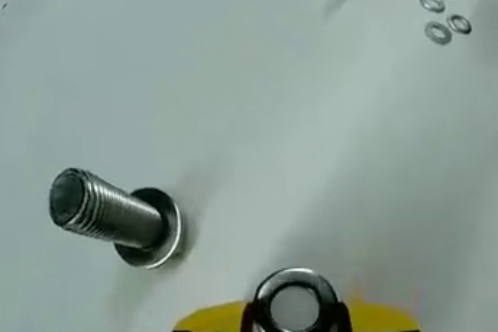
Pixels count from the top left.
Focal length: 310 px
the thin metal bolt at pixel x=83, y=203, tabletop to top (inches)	3
